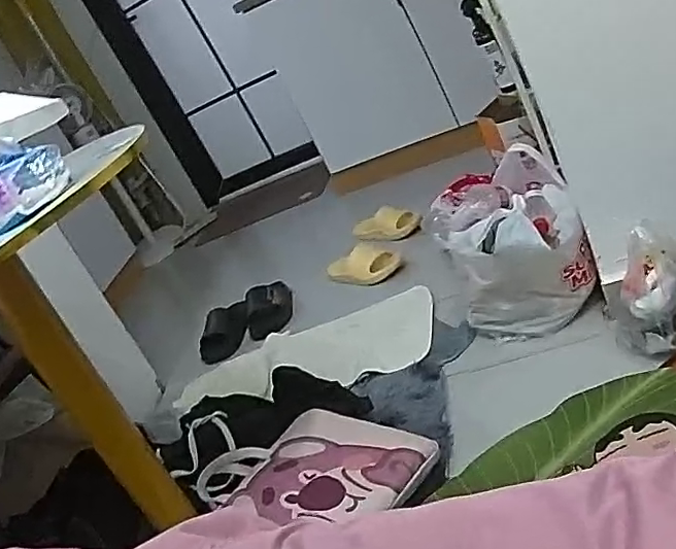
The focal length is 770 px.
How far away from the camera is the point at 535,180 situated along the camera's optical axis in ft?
4.72

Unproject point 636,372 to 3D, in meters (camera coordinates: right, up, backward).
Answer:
(0.494, -0.144, -1.195)

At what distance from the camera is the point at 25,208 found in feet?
2.56

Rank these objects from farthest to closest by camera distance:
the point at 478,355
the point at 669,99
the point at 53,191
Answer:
the point at 478,355
the point at 669,99
the point at 53,191

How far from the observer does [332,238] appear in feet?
7.63

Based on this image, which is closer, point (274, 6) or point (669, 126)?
point (669, 126)

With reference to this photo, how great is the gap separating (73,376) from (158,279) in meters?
1.76

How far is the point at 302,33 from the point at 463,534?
216.6 centimetres

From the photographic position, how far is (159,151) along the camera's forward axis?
313.7 centimetres

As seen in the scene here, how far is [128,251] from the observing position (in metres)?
2.94

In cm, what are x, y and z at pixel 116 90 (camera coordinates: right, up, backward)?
(-89.4, 79.4, -306.0)

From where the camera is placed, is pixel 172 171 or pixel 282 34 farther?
pixel 172 171

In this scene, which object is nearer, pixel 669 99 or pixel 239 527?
pixel 239 527

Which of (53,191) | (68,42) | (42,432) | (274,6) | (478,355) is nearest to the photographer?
(53,191)

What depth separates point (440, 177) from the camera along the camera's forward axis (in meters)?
2.35

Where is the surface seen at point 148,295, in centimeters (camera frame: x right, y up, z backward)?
(-66.7, -6.4, -267.4)

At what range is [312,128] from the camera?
8.354ft

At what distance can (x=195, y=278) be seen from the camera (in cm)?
260.7

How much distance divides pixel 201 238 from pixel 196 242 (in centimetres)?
3.6

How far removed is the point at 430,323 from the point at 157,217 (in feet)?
6.02

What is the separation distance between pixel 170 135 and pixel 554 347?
2.21m

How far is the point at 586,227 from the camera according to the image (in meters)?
1.31

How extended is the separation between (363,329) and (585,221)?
597 mm
